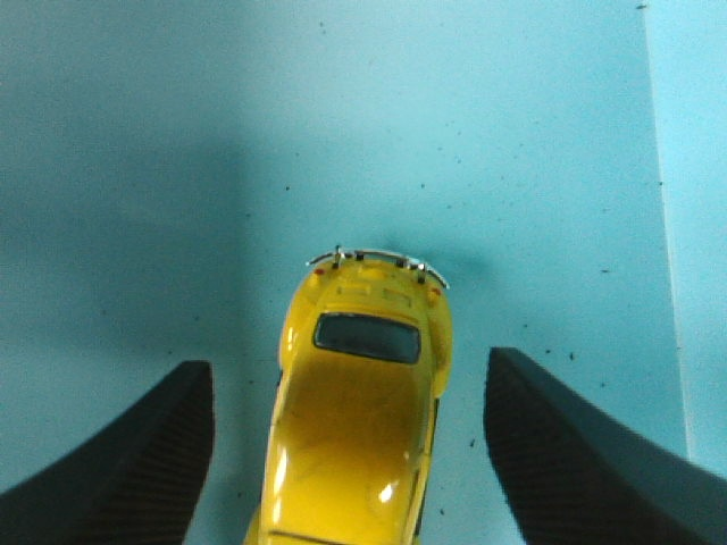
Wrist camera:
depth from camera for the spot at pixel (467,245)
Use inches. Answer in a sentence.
The depth of the spot at pixel (467,245) is 7.0 in.
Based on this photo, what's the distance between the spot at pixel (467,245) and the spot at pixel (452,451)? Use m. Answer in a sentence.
Measured point to point, the spot at pixel (467,245) and the spot at pixel (452,451) are 0.065 m apart.
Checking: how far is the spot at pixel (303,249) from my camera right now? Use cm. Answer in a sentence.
The spot at pixel (303,249) has a depth from the camera of 18.3 cm.
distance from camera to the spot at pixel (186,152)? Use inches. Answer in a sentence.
The spot at pixel (186,152) is at a depth of 7.4 in.
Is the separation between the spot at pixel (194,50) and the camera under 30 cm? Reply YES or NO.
YES
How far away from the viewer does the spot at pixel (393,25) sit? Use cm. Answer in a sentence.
Relative to the camera, the spot at pixel (393,25) sits at a depth of 18.7 cm.
